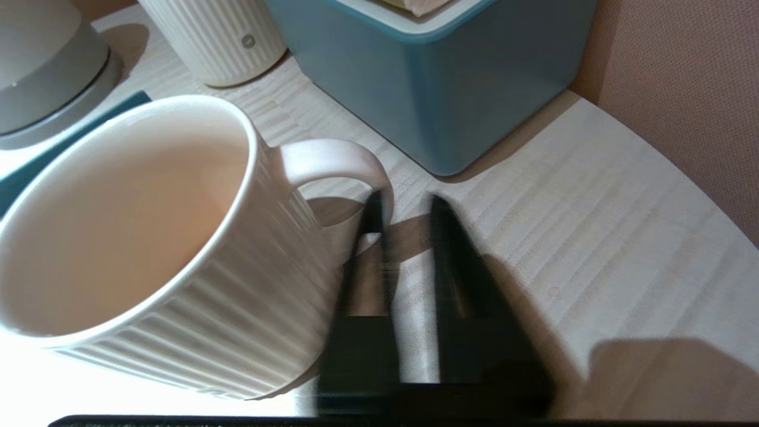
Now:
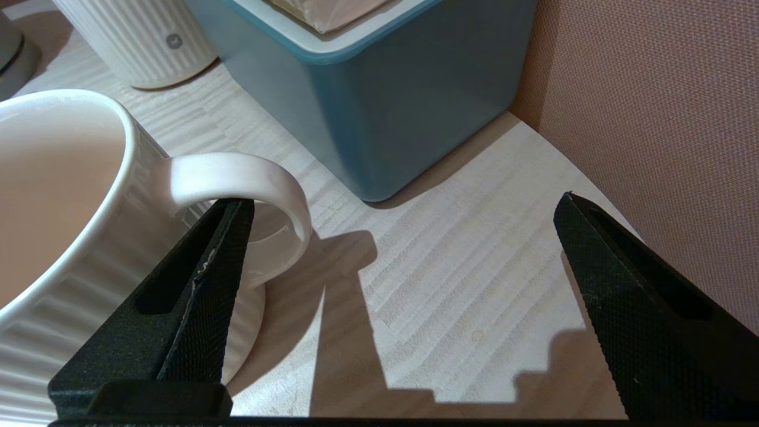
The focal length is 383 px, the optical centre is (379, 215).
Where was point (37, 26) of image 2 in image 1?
[118, 38]
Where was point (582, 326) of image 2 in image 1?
[656, 281]
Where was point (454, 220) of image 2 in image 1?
[523, 191]
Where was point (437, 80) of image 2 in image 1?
[512, 57]
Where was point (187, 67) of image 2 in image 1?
[258, 65]
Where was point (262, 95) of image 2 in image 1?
[336, 83]
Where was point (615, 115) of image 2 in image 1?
[679, 86]
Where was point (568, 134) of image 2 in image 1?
[628, 108]
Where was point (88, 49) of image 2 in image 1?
[167, 54]
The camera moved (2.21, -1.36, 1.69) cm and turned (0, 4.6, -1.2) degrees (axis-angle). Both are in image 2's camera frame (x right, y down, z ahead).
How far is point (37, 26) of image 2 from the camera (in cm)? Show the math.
In image 1: (118, 38)
Lens distortion: small
Corrected for the turn = (118, 38) rotated by (0, -4.6, 1.2) degrees = (74, 21)
Parallax in x = 74 - 37 = 37 px
Pixels from centre = 74 - 379 = -305 px
Depth = (focal length × move right - pixels from centre × move ahead) / parallax = (383 × 2.21 - (-305) × 1.69) / 37 = (846.43 - (-515.45)) / 37 = 1361.88 / 37 = 36.8 cm
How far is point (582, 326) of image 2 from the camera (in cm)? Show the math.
In image 1: (656, 281)
Lens distortion: small
Corrected for the turn = (656, 281) rotated by (0, -4.6, 1.2) degrees = (610, 283)
Parallax in y = 283 - 326 = -43 px
Pixels from centre = 283 - 215 = 68 px
Depth = (focal length × move down - pixels from centre × move ahead) / parallax = (383 × (-1.36) - 68 × 1.69) / (-43) = (-520.88 - 114.92) / (-43) = -635.8 / (-43) = 14.8 cm
